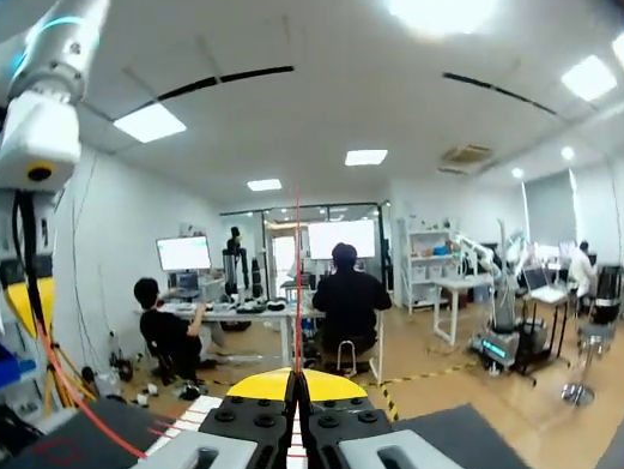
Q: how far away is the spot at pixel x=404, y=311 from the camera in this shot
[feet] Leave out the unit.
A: 14.3
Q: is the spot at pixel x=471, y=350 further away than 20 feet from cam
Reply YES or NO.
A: NO.
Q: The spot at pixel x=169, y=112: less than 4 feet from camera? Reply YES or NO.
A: NO.
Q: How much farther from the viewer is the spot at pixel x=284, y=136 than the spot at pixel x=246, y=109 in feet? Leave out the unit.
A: 2.3
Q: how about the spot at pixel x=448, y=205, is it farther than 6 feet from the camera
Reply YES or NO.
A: YES.
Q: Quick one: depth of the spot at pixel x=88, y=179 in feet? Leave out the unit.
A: 6.4
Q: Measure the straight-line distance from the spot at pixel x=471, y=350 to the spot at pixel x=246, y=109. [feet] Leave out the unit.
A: 11.6
